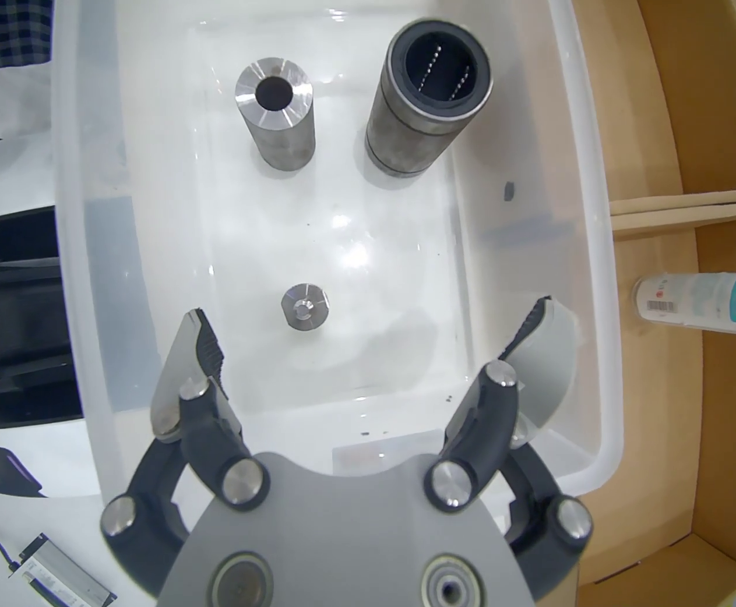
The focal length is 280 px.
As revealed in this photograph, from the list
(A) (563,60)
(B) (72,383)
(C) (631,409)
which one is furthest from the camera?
(B) (72,383)

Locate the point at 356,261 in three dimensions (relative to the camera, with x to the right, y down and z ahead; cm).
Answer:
(-0.9, -2.9, 19.0)

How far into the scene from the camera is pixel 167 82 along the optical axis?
162 mm

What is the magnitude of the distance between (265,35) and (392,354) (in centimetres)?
23.6

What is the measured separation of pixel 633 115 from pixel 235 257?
338 millimetres

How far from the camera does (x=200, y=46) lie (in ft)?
0.54

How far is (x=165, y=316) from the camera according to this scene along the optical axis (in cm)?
17.4

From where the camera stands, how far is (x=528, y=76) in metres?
0.12

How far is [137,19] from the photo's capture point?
0.491 ft

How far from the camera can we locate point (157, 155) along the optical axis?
16.5cm

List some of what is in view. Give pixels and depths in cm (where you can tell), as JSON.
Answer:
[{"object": "bore", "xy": [274, 94], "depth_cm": 13.1}, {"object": "dark linear bearing", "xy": [426, 96]}, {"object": "small white bottle", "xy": [690, 304]}, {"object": "small steel stud", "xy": [306, 306], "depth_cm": 13.7}]

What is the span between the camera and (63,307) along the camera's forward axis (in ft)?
1.33

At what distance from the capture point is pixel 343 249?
7.41 inches

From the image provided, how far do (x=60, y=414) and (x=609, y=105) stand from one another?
29.39 inches

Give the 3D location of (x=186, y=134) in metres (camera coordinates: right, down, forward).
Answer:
(-0.119, -0.110, 0.167)

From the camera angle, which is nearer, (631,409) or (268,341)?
(268,341)

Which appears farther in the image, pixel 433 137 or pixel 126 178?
pixel 126 178

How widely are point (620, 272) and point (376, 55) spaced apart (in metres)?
0.25
